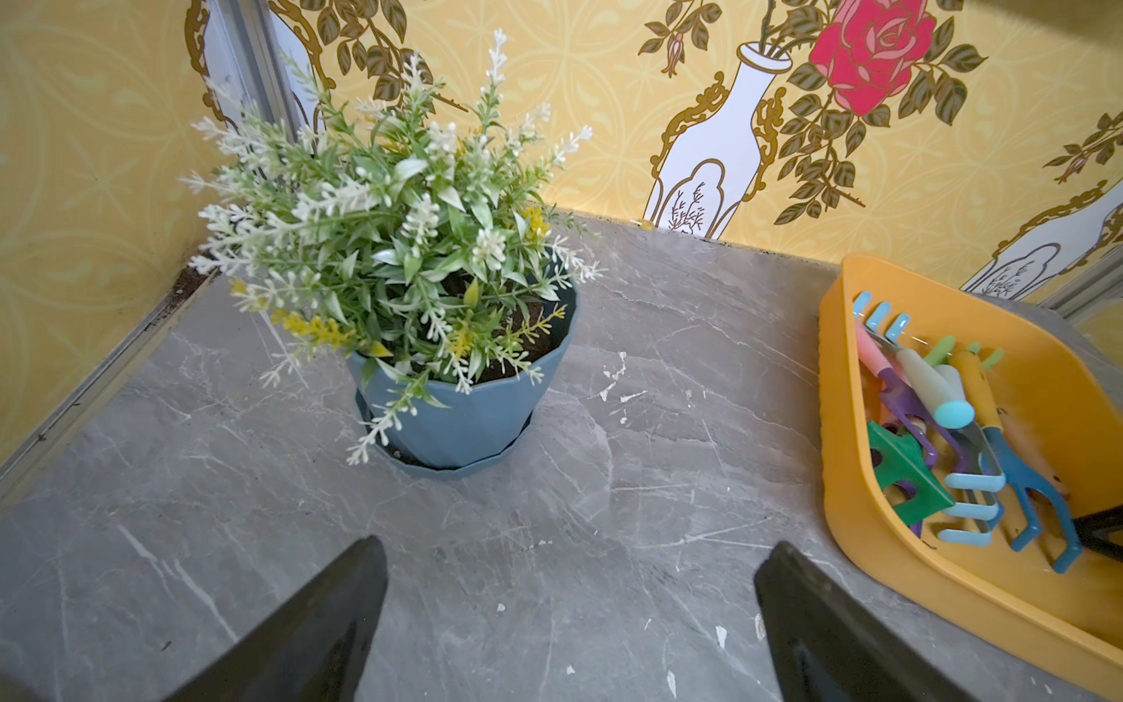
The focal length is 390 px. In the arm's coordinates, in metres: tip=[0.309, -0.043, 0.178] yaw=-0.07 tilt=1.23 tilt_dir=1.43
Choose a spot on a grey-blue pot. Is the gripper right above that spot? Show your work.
Grey-blue pot: pixel (465, 432)
Going straight down, the gripper lands at: (502, 660)
Gap right in the image: about -0.036 m
Gap up in the image: about 0.083 m
Image right, in the arm's axes = (cos(yaw), sin(yaw)) = (cos(-0.07), sin(-0.07)) = (0.998, -0.070)
Image up, in the arm's axes = (-sin(yaw), cos(yaw)) = (0.070, 0.998)
Move = gap right * image right + gap up * image up = -0.036 * (0.998, -0.070) + 0.083 * (0.070, 0.998) = (-0.030, 0.085) m
New position = tip + move = (0.309, -0.043) + (-0.030, 0.085) = (0.279, 0.042) m
Distance to move = sqrt((-0.030)^2 + 0.085^2) = 0.090 m
Lined up (within 0.02 m)? 0.090 >= 0.02, so no
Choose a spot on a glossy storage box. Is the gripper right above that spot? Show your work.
Glossy storage box: pixel (1015, 622)
Going straight down, the gripper lands at: (502, 660)
Gap right in the image: about 0.313 m
Gap up in the image: about 0.017 m
Image right, in the arm's axes = (cos(yaw), sin(yaw)) = (cos(-0.07), sin(-0.07)) = (0.998, -0.070)
Image up, in the arm's axes = (-sin(yaw), cos(yaw)) = (0.070, 0.998)
Move = gap right * image right + gap up * image up = 0.313 * (0.998, -0.070) + 0.017 * (0.070, 0.998) = (0.314, -0.005) m
New position = tip + move = (0.309, -0.043) + (0.314, -0.005) = (0.623, -0.048) m
Distance to move = sqrt(0.314^2 + (-0.005)^2) = 0.314 m
Lined up (within 0.02 m)? 0.314 >= 0.02, so no
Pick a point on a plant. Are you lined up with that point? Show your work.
Plant: pixel (380, 225)
Going straight down, the gripper lands at: (502, 660)
Gap right in the image: about -0.073 m
Gap up in the image: about 0.104 m
Image right, in the arm's axes = (cos(yaw), sin(yaw)) = (cos(-0.07), sin(-0.07)) = (0.998, -0.070)
Image up, in the arm's axes = (-sin(yaw), cos(yaw)) = (0.070, 0.998)
Move = gap right * image right + gap up * image up = -0.073 * (0.998, -0.070) + 0.104 * (0.070, 0.998) = (-0.066, 0.109) m
New position = tip + move = (0.309, -0.043) + (-0.066, 0.109) = (0.243, 0.066) m
Distance to move = sqrt((-0.066)^2 + 0.109^2) = 0.127 m
Lined up (within 0.02 m)? 0.127 >= 0.02, so no
